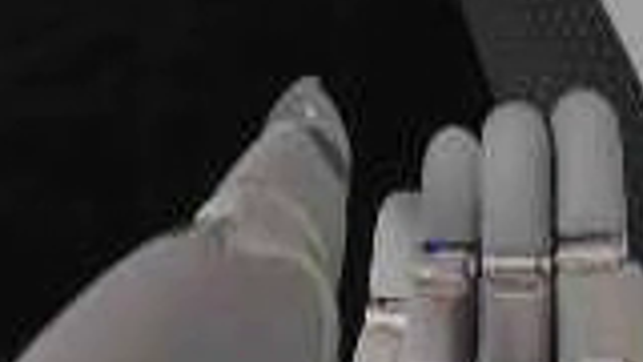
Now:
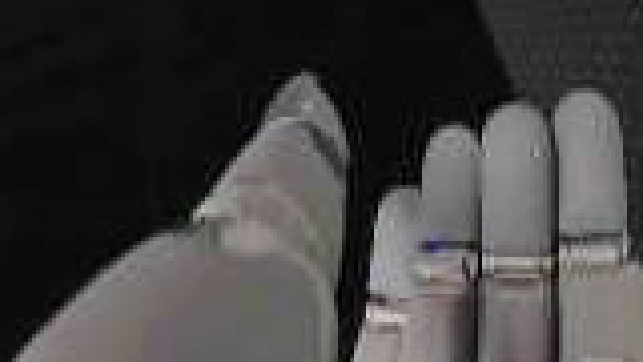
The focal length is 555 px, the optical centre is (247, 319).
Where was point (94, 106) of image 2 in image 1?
[94, 95]
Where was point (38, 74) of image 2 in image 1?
[39, 60]
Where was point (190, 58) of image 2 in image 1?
[190, 53]
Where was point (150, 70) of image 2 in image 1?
[150, 63]
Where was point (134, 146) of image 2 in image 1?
[132, 137]
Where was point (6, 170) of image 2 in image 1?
[5, 154]
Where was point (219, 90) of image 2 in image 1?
[216, 86]
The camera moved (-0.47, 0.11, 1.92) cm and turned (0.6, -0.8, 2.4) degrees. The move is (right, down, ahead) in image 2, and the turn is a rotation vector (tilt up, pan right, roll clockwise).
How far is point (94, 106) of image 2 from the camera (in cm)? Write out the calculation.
In image 1: (94, 95)
Lens distortion: too large to triangulate
Depth by eye ≈ 90.0 cm
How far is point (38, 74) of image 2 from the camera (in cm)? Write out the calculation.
In image 1: (39, 60)
Lens distortion: too large to triangulate
Depth by eye ≈ 95.3 cm
